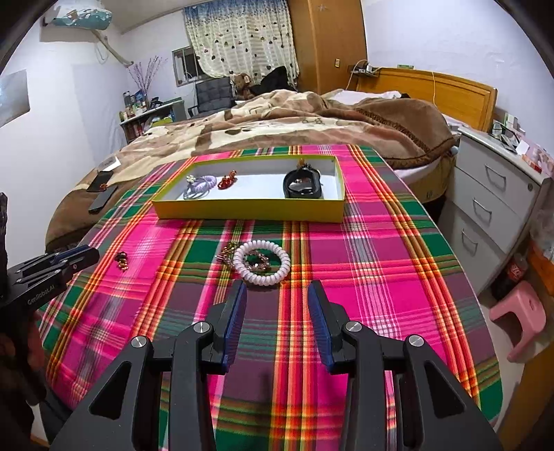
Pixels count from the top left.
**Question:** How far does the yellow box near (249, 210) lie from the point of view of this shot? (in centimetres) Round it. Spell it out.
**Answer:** Twenty-seven centimetres.

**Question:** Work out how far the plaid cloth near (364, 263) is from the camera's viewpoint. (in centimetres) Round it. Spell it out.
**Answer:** Twenty centimetres.

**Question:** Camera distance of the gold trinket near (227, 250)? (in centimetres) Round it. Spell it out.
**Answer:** Twenty-four centimetres.

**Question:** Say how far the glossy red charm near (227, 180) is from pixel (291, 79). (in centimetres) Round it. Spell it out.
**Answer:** Two hundred fifty-eight centimetres.

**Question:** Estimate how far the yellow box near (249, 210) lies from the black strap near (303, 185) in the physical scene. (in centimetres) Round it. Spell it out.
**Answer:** Ten centimetres.

